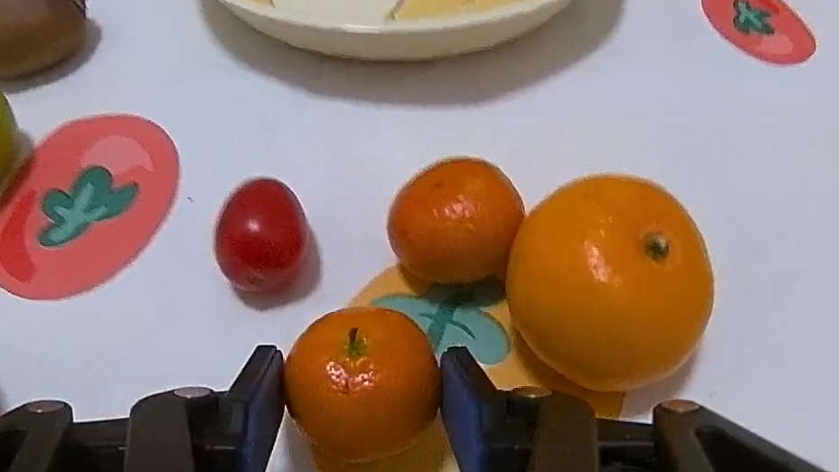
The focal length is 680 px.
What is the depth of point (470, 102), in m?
0.246
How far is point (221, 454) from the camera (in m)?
0.093
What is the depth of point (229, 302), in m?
0.204
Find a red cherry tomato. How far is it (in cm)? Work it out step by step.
Location: (261, 237)
Endpoints: (215, 254), (308, 224)
Size in pixels = sqrt((308 - 215)^2 + (254 - 224)^2) = 98 px
Physical size ≈ 2.9 cm
Distance from the camera = focal length * physical size / size in pixels = 680 * 2.9 / 98 = 20.1 cm
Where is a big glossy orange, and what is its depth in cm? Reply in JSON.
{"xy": [611, 280], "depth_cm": 15.2}
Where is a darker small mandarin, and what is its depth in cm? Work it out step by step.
Location: (456, 219)
Endpoints: (454, 157), (458, 286)
Size in pixels = sqrt((458 - 454)^2 + (286 - 157)^2) = 129 px
Physical size ≈ 3.7 cm
Distance from the camera = focal length * physical size / size in pixels = 680 * 3.7 / 129 = 19.5 cm
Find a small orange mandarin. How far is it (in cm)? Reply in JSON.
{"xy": [362, 393], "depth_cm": 12.7}
